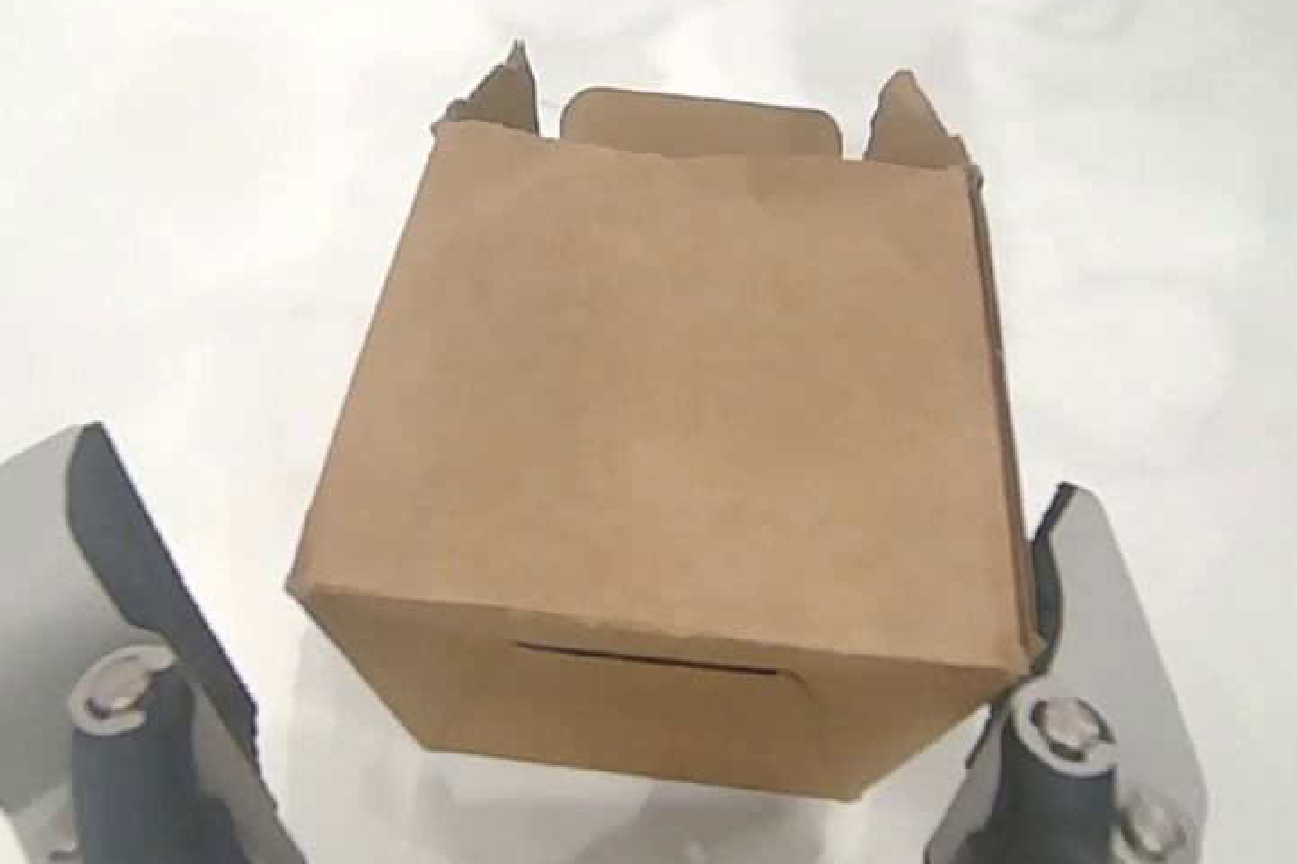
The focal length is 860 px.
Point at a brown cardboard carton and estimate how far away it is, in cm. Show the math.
Location: (661, 426)
Edges: (344, 402), (1013, 446)
Span in pixels = sqrt((1013 - 344)^2 + (446 - 402)^2) = 670 px
True span: about 8.0 cm
Distance from the camera = focal length * true span / span in pixels = 860 * 8.0 / 670 = 10.3 cm
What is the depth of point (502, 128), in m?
0.13
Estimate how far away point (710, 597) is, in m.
0.09
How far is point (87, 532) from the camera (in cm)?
8.8
